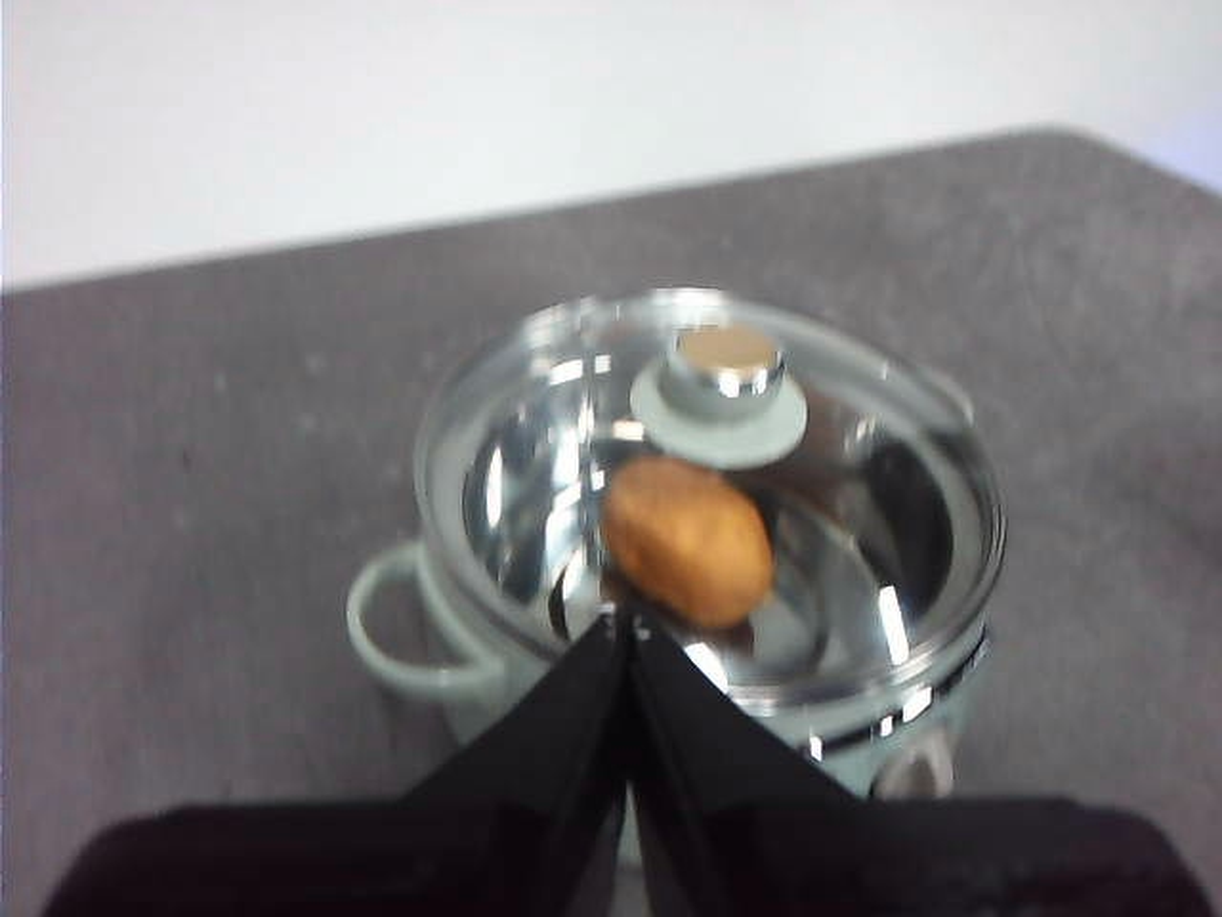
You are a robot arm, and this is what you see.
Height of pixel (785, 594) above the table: 1.2 inches
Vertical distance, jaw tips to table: 10.6 inches
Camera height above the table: 14.8 inches
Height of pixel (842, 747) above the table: 4.5 inches
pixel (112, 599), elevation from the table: 0.0 inches
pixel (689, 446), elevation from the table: 6.7 inches
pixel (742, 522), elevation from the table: 4.3 inches
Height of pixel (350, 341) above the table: 0.0 inches
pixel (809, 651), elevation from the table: 1.0 inches
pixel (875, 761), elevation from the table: 4.0 inches
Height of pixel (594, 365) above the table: 5.2 inches
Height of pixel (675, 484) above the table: 4.3 inches
